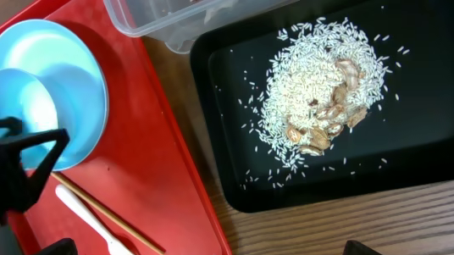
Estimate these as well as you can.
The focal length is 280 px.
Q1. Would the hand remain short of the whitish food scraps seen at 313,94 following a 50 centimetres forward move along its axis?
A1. No

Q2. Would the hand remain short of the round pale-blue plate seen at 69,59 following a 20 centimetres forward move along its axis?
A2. Yes

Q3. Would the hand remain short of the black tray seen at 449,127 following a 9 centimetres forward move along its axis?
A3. Yes

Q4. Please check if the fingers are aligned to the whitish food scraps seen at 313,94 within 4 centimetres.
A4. No

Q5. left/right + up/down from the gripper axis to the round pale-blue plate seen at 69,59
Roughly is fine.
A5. 17 centimetres left; 3 centimetres up

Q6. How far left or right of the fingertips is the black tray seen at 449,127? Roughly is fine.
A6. 23 centimetres right

